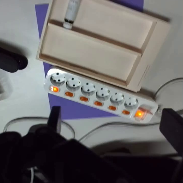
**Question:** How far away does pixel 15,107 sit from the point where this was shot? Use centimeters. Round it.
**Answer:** 54

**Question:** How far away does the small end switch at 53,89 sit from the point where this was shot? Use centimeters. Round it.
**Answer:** 49

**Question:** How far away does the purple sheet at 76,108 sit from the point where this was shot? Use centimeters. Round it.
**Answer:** 55

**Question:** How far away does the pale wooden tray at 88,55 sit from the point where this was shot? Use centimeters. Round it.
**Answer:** 48

